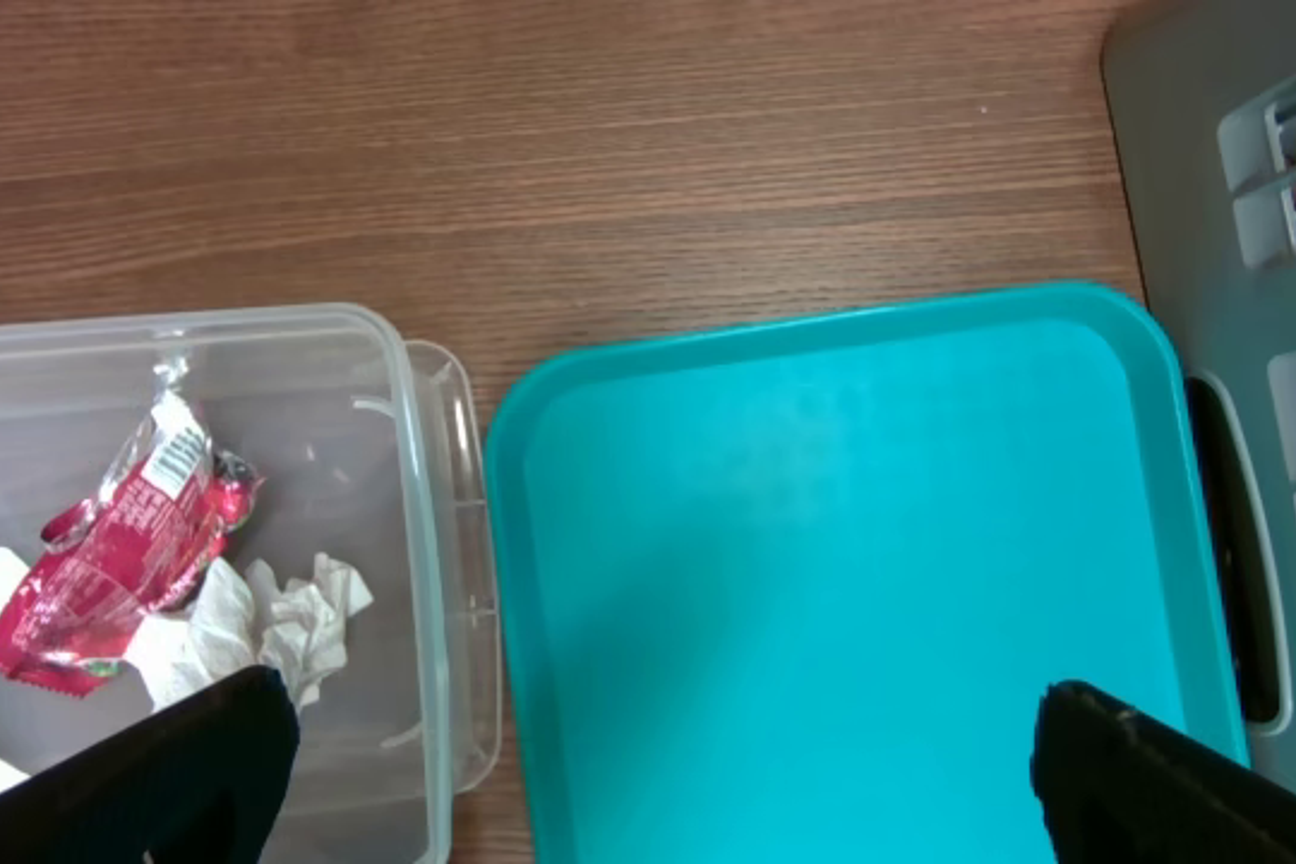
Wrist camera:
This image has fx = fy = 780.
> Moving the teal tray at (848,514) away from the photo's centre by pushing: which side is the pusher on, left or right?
Left
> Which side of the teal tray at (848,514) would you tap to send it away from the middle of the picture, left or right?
Left
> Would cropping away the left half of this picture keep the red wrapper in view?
No
